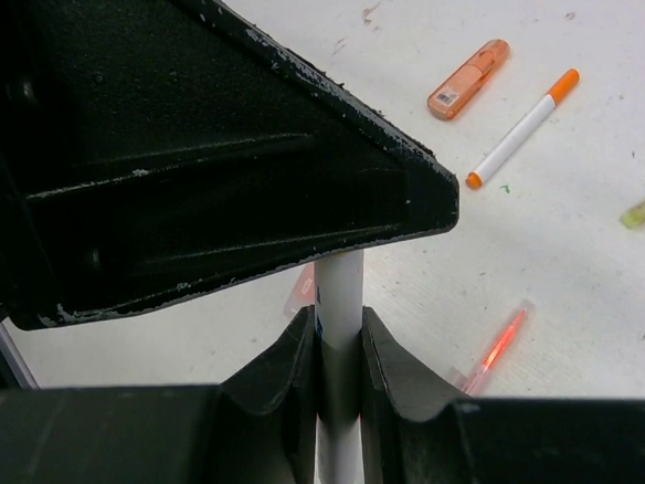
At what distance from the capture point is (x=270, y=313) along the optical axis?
1.120 feet

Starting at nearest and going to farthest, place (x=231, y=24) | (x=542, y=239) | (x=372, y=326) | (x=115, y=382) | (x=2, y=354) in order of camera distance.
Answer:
(x=231, y=24), (x=372, y=326), (x=542, y=239), (x=115, y=382), (x=2, y=354)

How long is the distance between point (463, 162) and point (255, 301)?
0.197 meters

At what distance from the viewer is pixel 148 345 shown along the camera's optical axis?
14.44 inches

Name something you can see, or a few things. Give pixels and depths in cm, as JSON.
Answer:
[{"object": "orange-tipped white marker", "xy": [524, 128], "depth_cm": 32.3}, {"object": "orange highlighter", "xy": [469, 79], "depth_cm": 34.9}]

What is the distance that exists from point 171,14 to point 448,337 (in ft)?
0.878

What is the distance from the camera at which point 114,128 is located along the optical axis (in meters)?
0.074

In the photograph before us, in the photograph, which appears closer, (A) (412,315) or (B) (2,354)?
(A) (412,315)

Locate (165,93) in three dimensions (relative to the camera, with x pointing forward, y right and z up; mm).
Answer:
(73, -26, 25)

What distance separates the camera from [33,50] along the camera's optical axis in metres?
0.069

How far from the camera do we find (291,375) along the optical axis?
8.7 centimetres

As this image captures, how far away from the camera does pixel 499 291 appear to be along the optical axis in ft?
0.957

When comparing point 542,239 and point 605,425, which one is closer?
point 605,425

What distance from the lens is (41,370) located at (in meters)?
0.393

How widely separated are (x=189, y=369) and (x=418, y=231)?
0.302 metres

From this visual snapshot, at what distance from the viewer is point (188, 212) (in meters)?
0.082

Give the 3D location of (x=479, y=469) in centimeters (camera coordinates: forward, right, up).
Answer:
(3.0, 1.1, -1.6)

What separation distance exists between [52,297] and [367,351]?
6.4 cm
